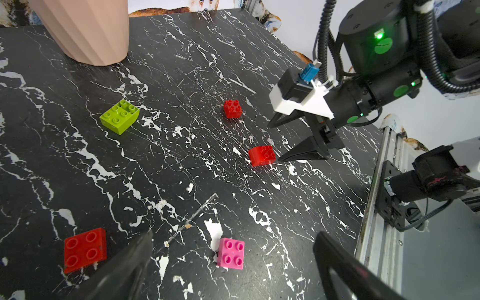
Q: In the camera's view, should the gripper head right or left to get from the lime green brick @ <119, 116> to the curved red brick @ <262, 155>?
A: right
Q: Suppose the peach pot @ <85, 31> gets flicked horizontally so it crosses the whole picture before leaving. Does it go left or right?
A: right
Q: Turn the photo upside down with a half-turn. Is the curved red brick @ <262, 155> then to the right or left of the lime green brick @ <119, 116>?
A: left
Q: Would the peach pot @ <85, 31> be right of centre in a horizontally flipped copy of this image?
A: yes
